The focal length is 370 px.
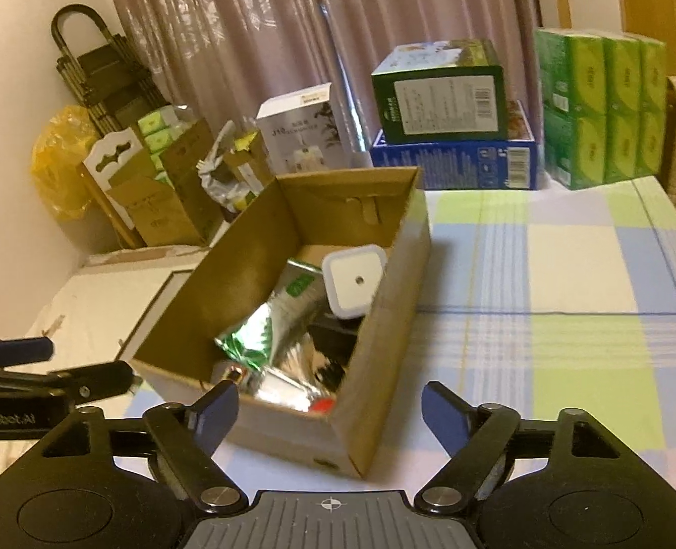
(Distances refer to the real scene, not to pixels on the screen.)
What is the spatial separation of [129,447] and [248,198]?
121.2 cm

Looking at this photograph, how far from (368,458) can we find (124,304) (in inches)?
44.47

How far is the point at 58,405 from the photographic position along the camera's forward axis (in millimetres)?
121

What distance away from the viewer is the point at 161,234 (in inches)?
51.57

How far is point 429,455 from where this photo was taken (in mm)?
311

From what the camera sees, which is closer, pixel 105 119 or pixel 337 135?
pixel 337 135

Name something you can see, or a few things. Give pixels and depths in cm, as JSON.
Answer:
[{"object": "silver-green leaf pouch", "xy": [266, 332], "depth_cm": 42.0}, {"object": "open cardboard box", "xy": [382, 362], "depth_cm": 32.5}, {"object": "white square night light", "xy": [353, 279], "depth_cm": 35.8}, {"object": "tablecloth", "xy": [584, 302], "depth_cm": 38.6}]

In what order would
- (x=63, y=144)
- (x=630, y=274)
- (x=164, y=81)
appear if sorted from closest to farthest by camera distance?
(x=630, y=274) < (x=63, y=144) < (x=164, y=81)

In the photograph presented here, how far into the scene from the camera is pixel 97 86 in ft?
4.57

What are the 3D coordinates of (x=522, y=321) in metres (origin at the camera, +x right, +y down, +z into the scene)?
(0.212, 0.051, 0.395)

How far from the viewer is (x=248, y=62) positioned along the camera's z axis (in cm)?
153.2

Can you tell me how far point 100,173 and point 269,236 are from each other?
1173 millimetres

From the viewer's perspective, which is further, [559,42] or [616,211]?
[616,211]

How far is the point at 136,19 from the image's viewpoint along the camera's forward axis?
1.45m

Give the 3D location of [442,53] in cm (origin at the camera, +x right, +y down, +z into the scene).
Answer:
(18.2, -38.8, 56.1)

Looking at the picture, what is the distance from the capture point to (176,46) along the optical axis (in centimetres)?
153.3

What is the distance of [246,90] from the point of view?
5.343ft

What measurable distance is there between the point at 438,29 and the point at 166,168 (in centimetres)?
116.5
